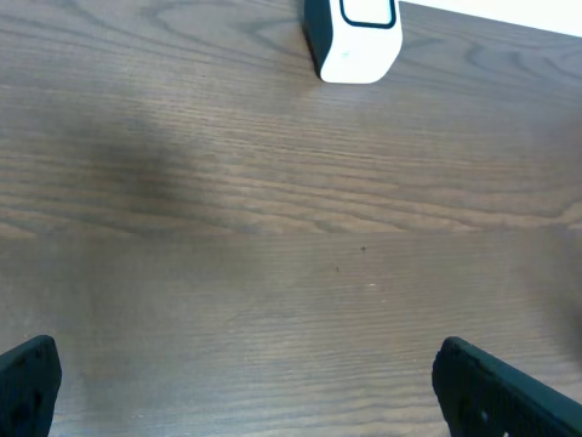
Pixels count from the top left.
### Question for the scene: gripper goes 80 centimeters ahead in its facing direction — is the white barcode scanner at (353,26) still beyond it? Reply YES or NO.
NO

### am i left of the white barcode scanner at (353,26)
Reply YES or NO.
YES

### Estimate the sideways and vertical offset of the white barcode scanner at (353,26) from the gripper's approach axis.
11.0 centimeters to the right, then 7.3 centimeters up

